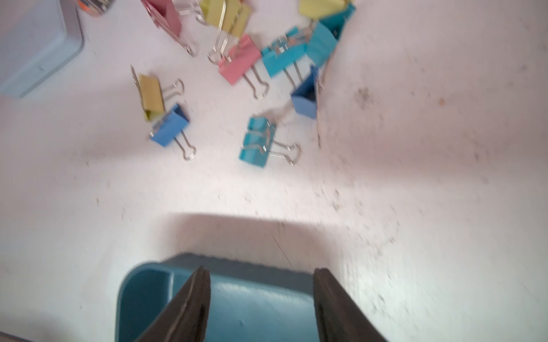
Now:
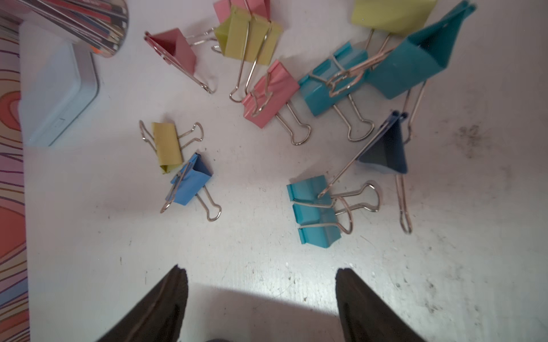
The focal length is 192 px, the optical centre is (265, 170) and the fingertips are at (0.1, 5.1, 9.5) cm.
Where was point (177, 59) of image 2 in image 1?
[167, 22]
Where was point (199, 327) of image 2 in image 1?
[170, 248]
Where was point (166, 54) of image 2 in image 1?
[158, 16]
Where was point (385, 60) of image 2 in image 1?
[313, 37]
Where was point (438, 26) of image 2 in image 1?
[340, 18]
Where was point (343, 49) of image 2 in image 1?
[292, 31]
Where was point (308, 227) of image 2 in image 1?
[255, 150]
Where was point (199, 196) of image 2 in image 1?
[176, 139]
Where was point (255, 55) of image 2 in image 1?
[229, 27]
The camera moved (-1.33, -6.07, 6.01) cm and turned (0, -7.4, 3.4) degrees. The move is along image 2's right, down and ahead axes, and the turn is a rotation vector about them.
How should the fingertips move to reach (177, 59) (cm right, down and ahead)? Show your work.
In image 1: (167, 22)
Lens distortion: small, but non-square pixels can throw off triangulation
Depth ≈ 19.1 cm
Right of the camera ≈ -8.7 cm
Down from the camera ≈ -10.3 cm
Offset = (right, down, depth) - fingertips = (-8.7, -10.3, 19.1) - (0.1, 5.1, 9.5) = (-8.8, -15.4, 9.6) cm
If I closed now, would that point be between the fingertips? no
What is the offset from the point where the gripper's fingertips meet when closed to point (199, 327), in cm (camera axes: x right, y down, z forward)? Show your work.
In image 1: (170, 248)
Lens distortion: small
Corrected for the turn = (170, 248) rotated by (0, 7.4, -3.4) degrees = (204, 249)
Disparity in y = 249 - 327 = -78 px
Pixels from centre = 249 - 170 = 79 px
Depth = (focal length × move down - pixels from centre × move ahead) / disparity = (192 × (-6.07) - 79 × 6.01) / (-78) = (-1165.44 - 474.79) / (-78) = -1640.23 / (-78) = 21.0 cm
Right of the camera ≈ -7.2 cm
Down from the camera ≈ 16.0 cm
Offset = (right, down, depth) - fingertips = (-7.2, 16.0, 21.0) - (0.1, 5.1, 9.5) = (-7.3, 10.9, 11.5) cm
If I closed now, would that point be between the fingertips? no
